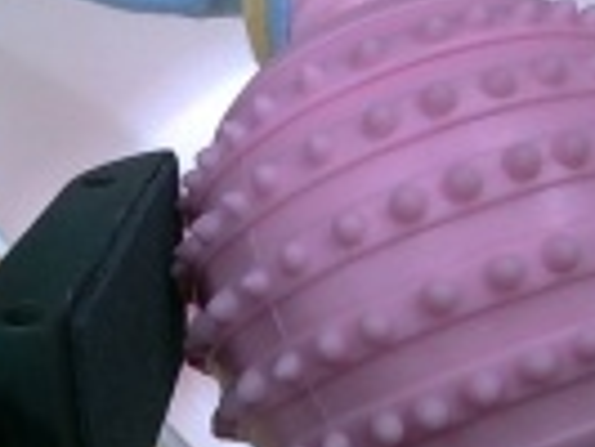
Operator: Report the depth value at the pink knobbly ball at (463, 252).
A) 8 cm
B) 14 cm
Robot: A
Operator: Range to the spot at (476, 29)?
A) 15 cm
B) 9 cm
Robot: B
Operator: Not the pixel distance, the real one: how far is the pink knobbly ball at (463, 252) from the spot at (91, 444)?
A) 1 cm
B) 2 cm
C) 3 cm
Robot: C
